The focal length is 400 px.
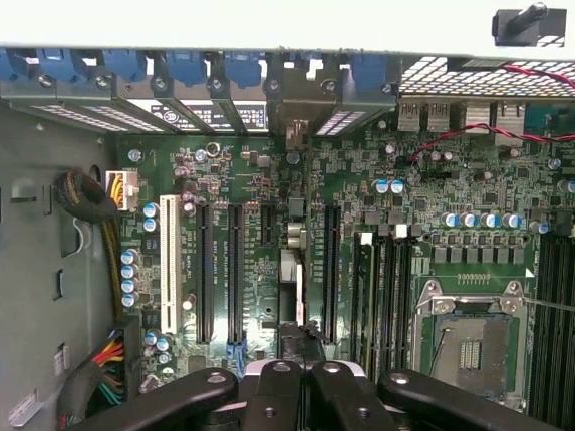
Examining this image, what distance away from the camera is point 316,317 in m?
0.26

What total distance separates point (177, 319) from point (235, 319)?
1.45 inches

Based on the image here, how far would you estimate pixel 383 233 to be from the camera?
9.40 inches

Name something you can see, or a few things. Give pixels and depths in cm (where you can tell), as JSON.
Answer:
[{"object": "gpu", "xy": [292, 289]}, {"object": "CPU socket", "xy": [473, 345], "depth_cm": 26.4}]

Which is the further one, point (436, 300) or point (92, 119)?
point (436, 300)

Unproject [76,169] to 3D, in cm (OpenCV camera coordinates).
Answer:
(-11.4, -2.5, 21.0)

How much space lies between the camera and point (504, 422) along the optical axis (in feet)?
0.27

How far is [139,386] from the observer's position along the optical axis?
0.25 m

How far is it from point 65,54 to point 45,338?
0.436ft

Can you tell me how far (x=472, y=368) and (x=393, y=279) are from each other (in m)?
0.08

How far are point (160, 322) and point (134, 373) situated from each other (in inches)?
1.34

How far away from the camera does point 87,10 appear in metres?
0.10

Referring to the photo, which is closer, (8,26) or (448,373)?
(8,26)

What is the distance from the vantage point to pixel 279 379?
0.10 metres

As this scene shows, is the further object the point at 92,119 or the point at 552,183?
the point at 552,183

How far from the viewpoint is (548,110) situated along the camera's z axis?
0.802 feet

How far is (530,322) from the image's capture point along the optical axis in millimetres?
265

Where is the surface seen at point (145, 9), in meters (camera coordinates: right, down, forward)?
(-0.036, -0.052, 0.097)
